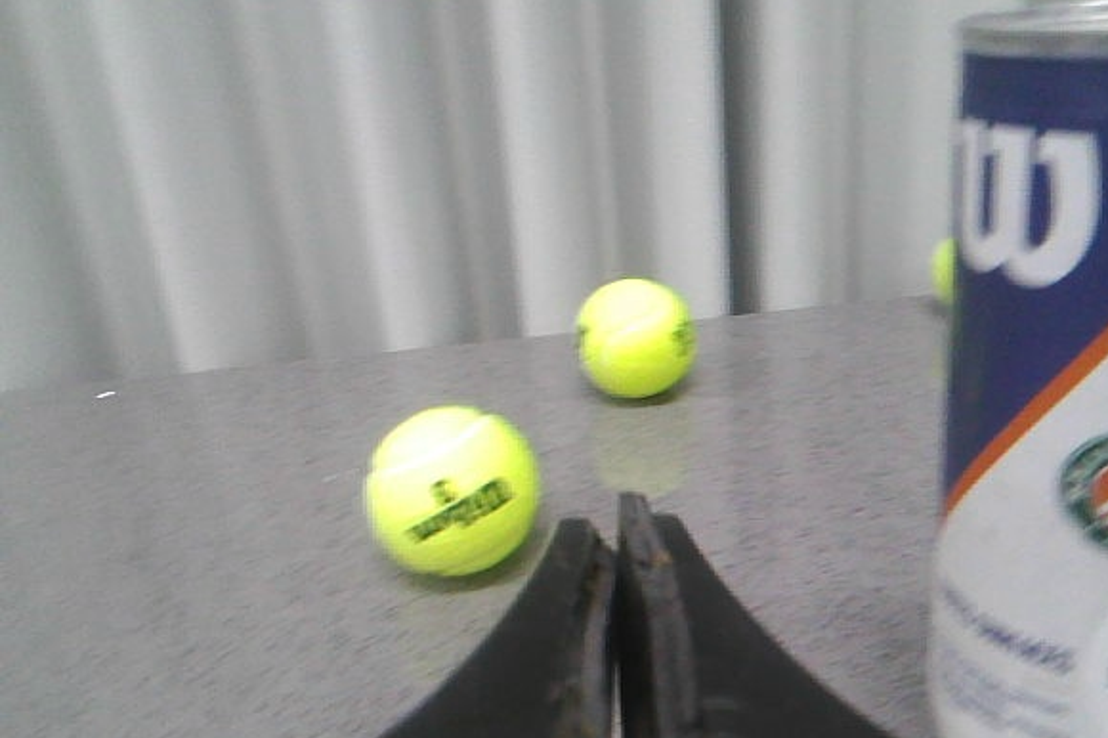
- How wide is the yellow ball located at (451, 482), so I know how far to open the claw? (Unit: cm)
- around 6.7cm
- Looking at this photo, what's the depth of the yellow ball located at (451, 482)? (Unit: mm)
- around 355mm
